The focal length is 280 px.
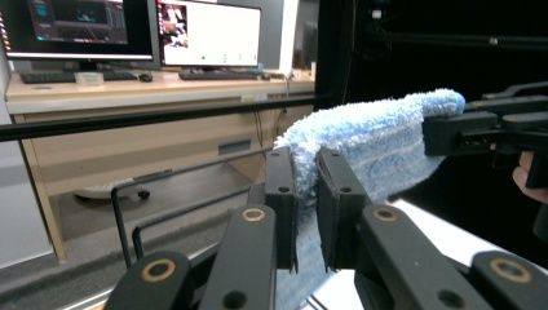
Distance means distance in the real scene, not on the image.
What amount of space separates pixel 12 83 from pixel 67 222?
75.4 centimetres

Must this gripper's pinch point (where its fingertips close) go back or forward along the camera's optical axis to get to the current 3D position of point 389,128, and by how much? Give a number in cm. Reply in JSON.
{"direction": "forward", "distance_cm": 2.7}

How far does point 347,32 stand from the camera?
1376mm

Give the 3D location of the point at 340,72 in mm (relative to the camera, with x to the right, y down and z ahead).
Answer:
(345, -430, 1463)

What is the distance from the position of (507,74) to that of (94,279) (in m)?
1.836

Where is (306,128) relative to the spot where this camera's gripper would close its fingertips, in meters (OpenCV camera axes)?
(0.004, -0.018, 0.002)

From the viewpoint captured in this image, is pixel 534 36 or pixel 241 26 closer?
pixel 534 36

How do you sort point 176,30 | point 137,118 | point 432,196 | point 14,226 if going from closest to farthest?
point 137,118, point 14,226, point 432,196, point 176,30

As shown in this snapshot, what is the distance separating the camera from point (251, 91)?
1.543 m

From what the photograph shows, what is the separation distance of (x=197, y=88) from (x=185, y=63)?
36.2cm

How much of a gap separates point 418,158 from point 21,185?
53.44 inches

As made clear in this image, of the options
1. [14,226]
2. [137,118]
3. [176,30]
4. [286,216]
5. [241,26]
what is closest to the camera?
[286,216]

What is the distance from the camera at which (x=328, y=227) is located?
3.17 inches

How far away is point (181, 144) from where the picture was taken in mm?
1429

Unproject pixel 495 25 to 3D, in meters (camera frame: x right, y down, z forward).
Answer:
(0.837, -0.493, 1.053)

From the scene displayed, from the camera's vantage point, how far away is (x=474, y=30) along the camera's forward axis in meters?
1.112

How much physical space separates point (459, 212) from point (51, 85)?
179.8cm

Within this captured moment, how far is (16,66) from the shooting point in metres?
1.275

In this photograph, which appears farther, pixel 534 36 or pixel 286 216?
pixel 534 36

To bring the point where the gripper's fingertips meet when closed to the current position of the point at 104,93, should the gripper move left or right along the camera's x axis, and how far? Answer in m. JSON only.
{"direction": "left", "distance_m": 0.691}

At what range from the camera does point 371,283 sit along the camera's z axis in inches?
2.66

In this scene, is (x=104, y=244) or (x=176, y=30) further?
(x=176, y=30)

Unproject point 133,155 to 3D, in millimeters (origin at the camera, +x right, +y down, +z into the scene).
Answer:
(-655, 2, 1302)

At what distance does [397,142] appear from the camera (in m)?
0.152

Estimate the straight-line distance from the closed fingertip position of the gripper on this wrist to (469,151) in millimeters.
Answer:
118

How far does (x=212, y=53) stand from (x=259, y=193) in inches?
68.70

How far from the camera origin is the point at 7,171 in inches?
39.49
